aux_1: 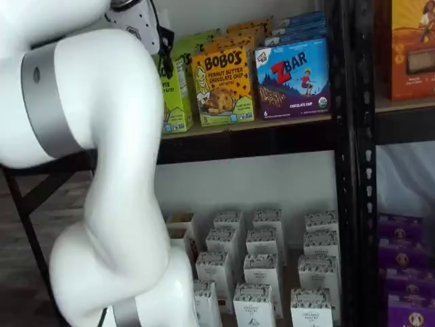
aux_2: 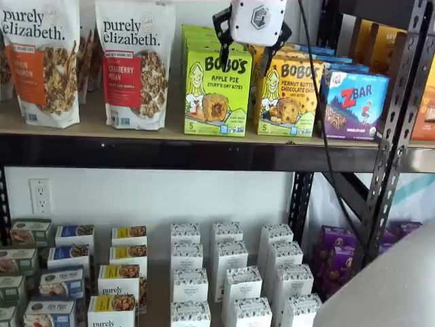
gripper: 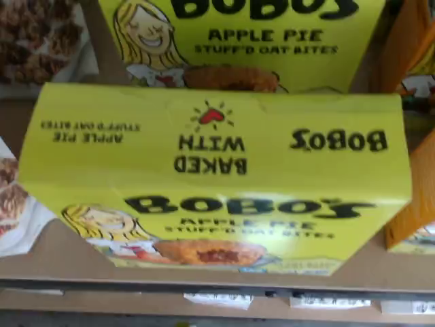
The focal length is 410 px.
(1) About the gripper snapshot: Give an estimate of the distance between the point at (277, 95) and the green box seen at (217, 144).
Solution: 3.4 centimeters
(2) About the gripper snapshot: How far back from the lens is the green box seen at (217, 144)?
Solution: 16.9 centimeters
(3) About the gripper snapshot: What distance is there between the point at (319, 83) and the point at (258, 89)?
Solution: 4.1 centimeters
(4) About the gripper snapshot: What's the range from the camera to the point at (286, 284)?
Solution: 29.4 centimeters
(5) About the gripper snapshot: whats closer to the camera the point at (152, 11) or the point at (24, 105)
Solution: the point at (152, 11)
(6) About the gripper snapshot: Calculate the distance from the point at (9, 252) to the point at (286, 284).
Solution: 19.8 centimeters
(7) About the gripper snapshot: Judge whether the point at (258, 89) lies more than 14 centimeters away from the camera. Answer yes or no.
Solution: yes
